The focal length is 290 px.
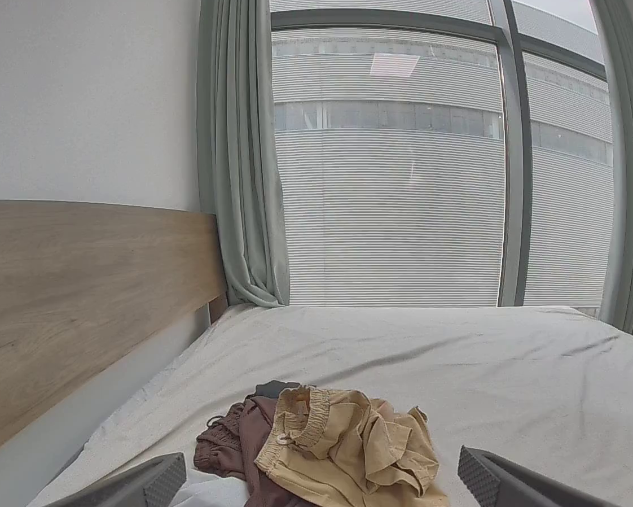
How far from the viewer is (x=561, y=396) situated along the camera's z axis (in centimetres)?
54.5

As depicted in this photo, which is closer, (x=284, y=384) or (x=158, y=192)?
(x=284, y=384)

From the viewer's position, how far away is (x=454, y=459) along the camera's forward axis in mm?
406

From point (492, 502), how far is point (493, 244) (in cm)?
182.1

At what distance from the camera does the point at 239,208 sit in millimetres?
1356

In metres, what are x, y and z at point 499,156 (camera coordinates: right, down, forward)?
(1.064, -0.604, 1.551)

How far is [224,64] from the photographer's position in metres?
1.32

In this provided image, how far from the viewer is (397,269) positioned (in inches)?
62.74

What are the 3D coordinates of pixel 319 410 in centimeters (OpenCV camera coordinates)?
(0.4, 22.5, 38.2)

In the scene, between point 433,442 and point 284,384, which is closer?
point 433,442

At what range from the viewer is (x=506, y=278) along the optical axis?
1536mm

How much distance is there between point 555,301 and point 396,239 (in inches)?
41.84

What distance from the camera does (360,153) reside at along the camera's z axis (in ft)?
5.16

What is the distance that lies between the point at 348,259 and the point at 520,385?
1.08m

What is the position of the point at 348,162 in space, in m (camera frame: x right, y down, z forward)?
(0.170, -0.495, 1.576)

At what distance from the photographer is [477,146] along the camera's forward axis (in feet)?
5.09

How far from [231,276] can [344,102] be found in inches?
43.62

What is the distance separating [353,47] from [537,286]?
1.72m

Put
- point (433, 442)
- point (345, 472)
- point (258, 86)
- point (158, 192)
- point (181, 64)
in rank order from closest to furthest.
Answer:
1. point (345, 472)
2. point (433, 442)
3. point (158, 192)
4. point (181, 64)
5. point (258, 86)

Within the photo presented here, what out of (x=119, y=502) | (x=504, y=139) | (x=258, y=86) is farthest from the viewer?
(x=504, y=139)

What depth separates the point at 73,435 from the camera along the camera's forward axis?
439 millimetres

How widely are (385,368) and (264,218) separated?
92.3 centimetres

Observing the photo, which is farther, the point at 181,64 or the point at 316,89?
the point at 316,89
